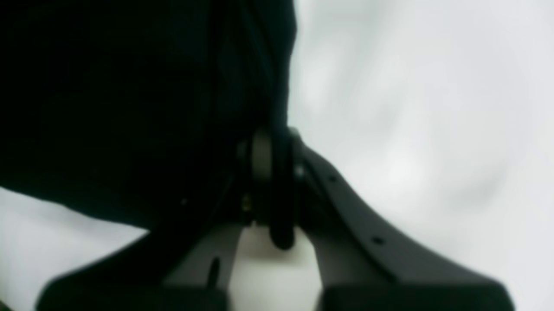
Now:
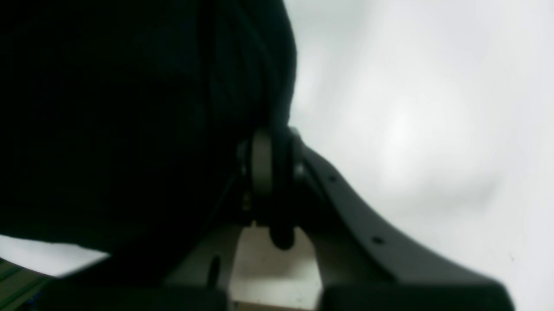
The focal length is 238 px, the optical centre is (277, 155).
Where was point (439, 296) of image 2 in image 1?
on the gripper
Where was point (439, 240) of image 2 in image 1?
out of view
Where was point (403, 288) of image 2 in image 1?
on the gripper
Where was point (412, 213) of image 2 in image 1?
out of view
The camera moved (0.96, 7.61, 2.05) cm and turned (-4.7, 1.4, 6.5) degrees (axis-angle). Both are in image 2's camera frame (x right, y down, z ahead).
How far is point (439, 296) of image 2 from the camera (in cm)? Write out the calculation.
Match in image 1: it moves with the camera, so can't triangulate
Depth by eye ≈ 3.9 cm
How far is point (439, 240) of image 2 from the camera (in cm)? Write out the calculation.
Match in image 1: out of view, so can't triangulate
Depth by eye ≈ 16.1 cm
